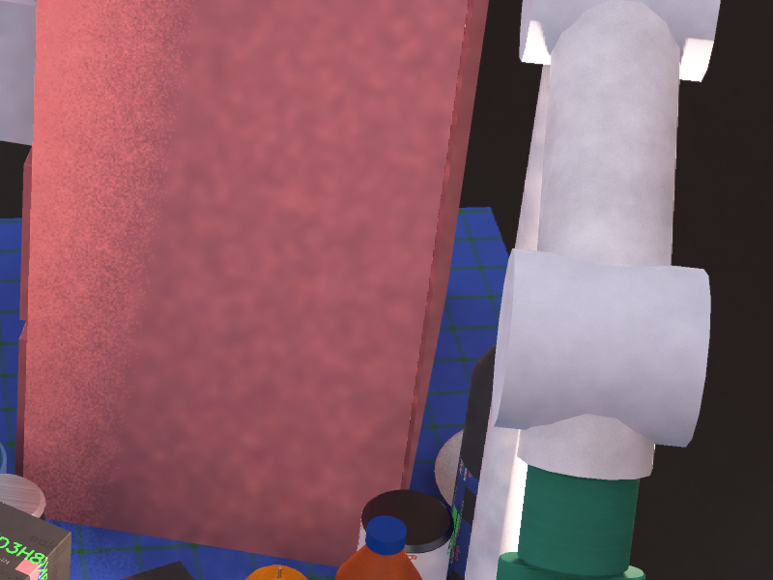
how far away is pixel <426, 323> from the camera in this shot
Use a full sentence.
Along the camera's viewing axis, pixel <426, 323> is 6.9 feet out.
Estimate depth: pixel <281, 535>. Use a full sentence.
Pixel <281, 535> is at a depth of 7.3 feet.
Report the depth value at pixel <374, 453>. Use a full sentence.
The camera sees pixel <374, 453> at a depth of 7.1 feet.
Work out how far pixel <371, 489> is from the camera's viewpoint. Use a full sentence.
Seen from the camera, pixel <371, 489> lies at a depth of 7.2 feet.
